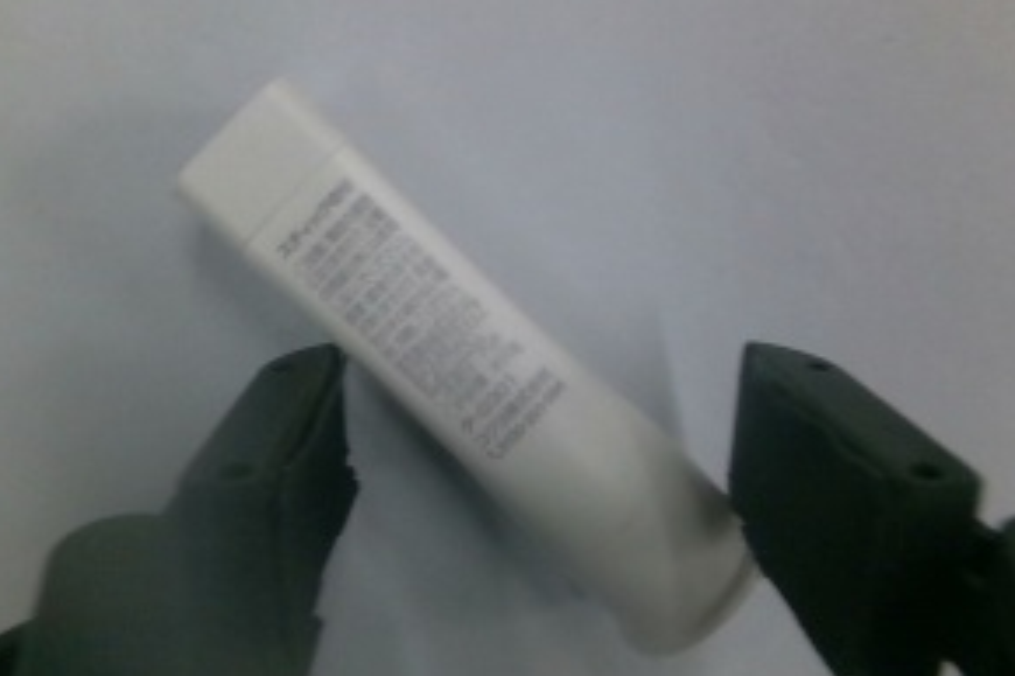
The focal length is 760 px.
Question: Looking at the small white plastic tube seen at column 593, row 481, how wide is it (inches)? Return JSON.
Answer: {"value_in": 0.7}

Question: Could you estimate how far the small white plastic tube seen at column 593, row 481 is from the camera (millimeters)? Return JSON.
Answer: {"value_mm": 98}

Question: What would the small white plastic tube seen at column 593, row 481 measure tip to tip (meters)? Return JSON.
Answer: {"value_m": 0.089}

